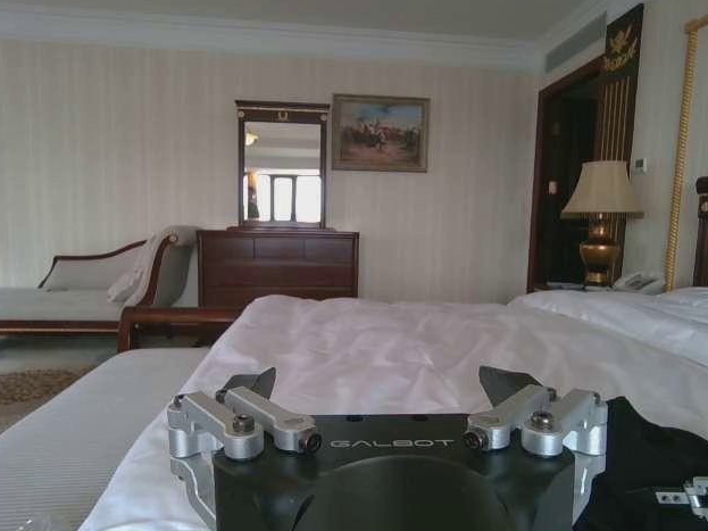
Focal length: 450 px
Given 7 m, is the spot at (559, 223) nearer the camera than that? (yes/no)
yes
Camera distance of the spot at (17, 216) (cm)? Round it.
345 cm
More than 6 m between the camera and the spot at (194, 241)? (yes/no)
no
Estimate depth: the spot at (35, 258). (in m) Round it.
3.49 m
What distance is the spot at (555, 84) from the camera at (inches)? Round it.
140 in
